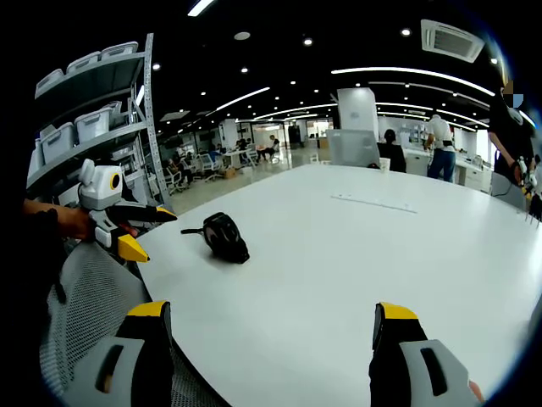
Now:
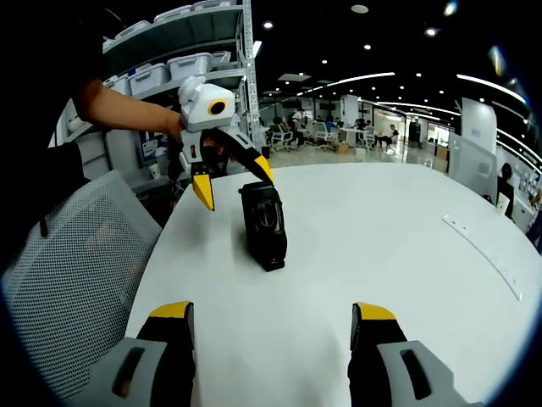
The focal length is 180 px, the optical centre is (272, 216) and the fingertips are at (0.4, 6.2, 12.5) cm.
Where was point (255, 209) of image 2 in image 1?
[217, 233]
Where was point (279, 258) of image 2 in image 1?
[246, 252]
